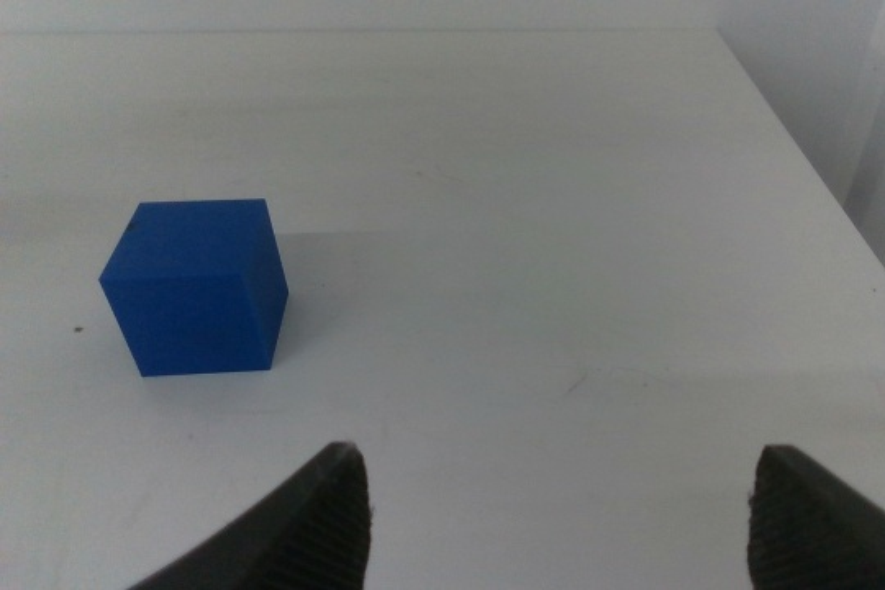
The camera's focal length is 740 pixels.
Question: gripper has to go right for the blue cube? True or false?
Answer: false

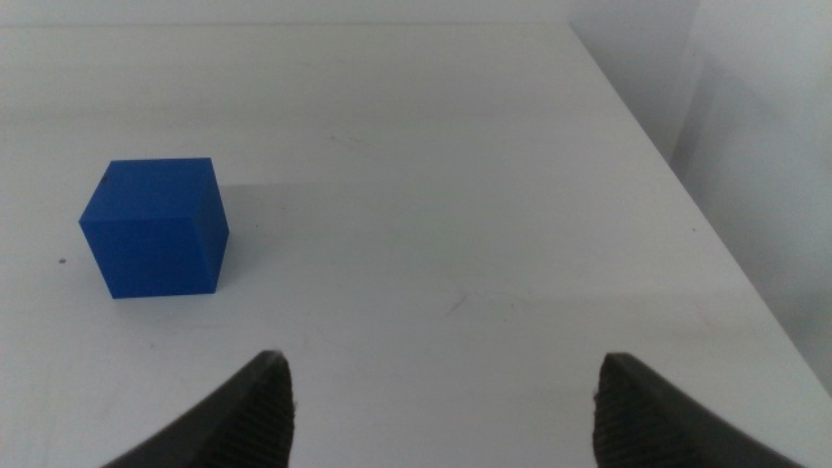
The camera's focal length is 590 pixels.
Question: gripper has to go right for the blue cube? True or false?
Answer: false

